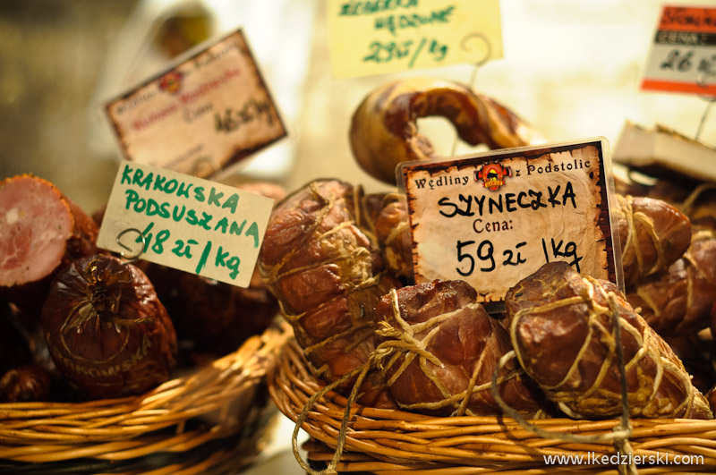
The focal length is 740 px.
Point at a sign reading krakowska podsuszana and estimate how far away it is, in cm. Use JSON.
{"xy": [185, 223], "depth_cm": 43.6}
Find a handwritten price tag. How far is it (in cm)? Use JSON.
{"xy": [510, 216], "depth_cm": 40.1}
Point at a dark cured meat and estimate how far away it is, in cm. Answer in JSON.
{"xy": [327, 280], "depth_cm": 40.7}
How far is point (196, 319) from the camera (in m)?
0.505
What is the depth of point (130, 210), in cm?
44.7
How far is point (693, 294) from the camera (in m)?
0.437
